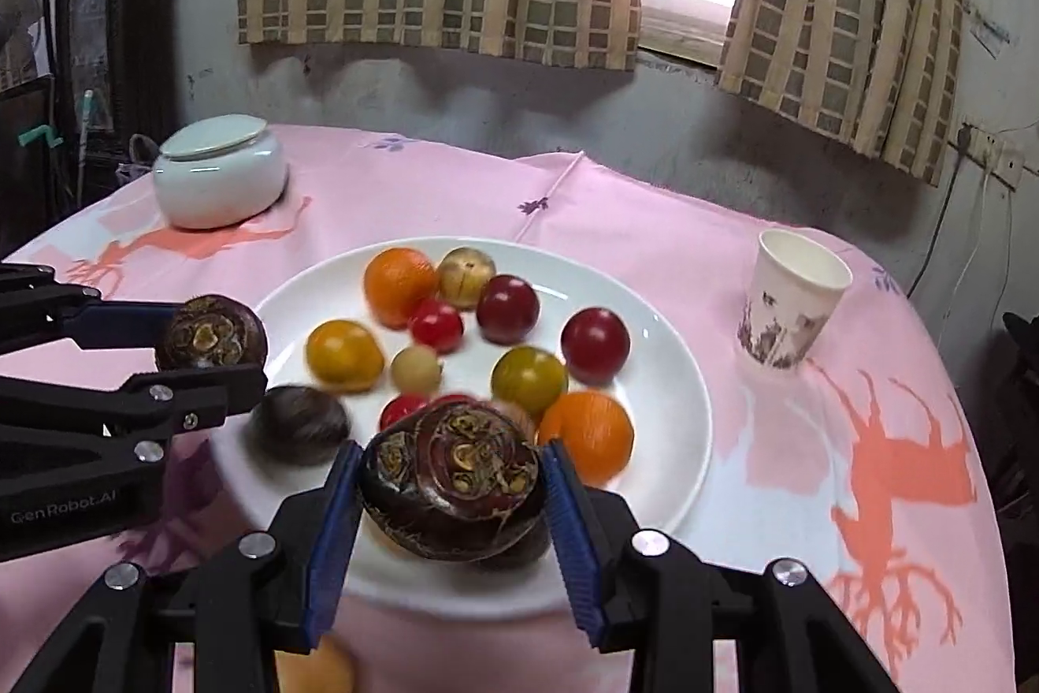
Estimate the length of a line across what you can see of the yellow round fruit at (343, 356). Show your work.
True size ≈ 4.1 cm
Edges: (305, 356), (383, 356)
Size in the image = 383 - 305 = 78 px
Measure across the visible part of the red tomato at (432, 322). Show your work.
True size ≈ 3.1 cm
Edges: (413, 312), (462, 338)
Size in the image = √((462 - 413)² + (338 - 312)²) = 55 px
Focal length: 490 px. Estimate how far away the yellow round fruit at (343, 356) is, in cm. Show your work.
Depth = focal length · true size / size in the image = 490 · 4.1 / 78 = 25.8 cm
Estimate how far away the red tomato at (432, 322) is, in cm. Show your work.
Depth = focal length · true size / size in the image = 490 · 3.1 / 55 = 27.6 cm
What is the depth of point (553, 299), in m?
0.318
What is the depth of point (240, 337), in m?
0.161
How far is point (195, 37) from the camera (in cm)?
108.9
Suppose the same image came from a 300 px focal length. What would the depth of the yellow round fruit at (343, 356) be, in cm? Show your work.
Depth = focal length · true size / size in the image = 300 · 4.1 / 78 = 15.8 cm
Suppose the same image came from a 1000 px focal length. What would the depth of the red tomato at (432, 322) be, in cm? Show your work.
Depth = focal length · true size / size in the image = 1000 · 3.1 / 55 = 56.4 cm
